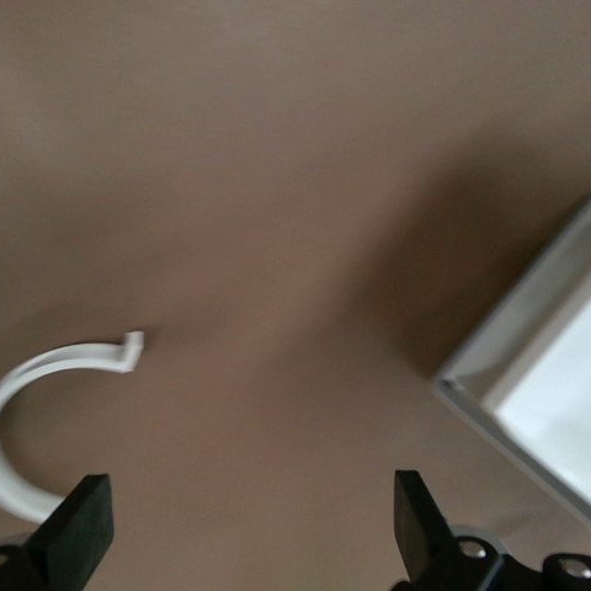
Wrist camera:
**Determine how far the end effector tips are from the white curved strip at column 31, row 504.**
Approximately 32.4 cm.

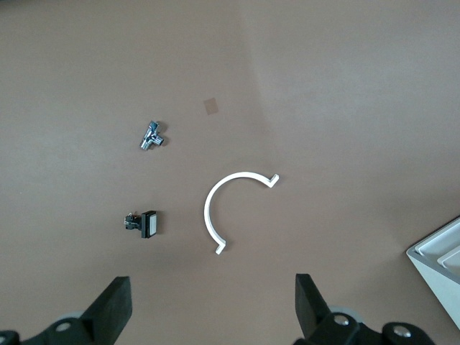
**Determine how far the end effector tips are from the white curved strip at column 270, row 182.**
Approximately 39.3 cm.

